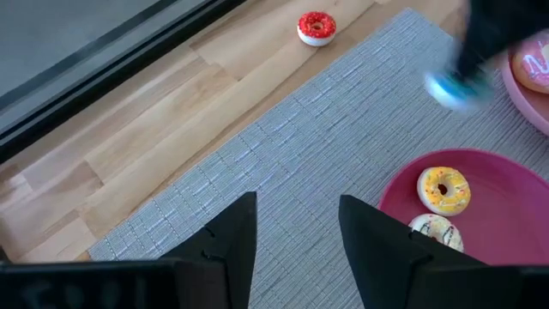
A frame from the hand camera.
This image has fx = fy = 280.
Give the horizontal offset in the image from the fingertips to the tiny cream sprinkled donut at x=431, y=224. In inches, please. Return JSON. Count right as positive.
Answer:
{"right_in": 5.2}
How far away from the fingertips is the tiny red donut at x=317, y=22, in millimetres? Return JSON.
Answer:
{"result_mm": 313}
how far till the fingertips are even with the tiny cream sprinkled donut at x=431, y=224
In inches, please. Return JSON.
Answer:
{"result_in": 4.8}
